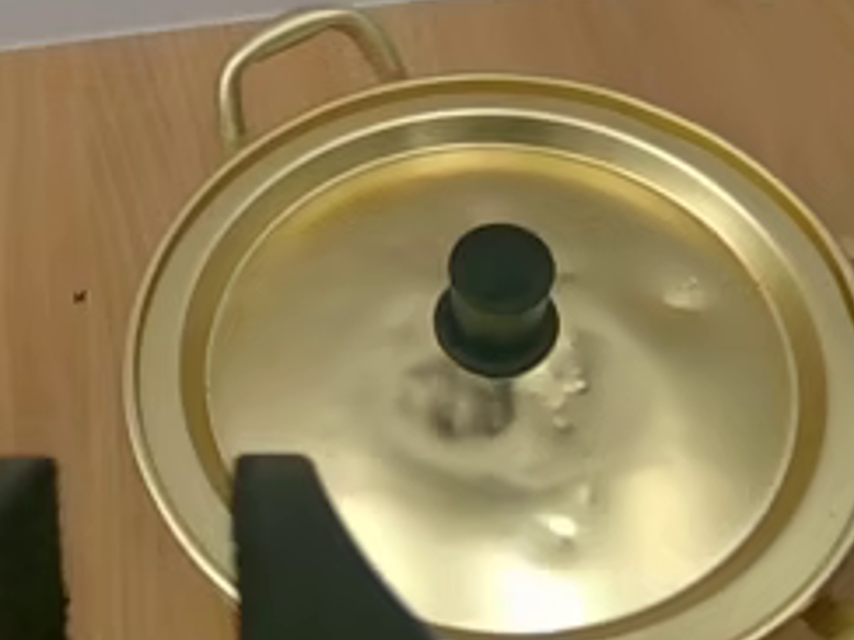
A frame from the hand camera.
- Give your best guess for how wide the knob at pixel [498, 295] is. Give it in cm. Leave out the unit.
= 2.6
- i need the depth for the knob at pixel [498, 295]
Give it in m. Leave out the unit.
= 0.289
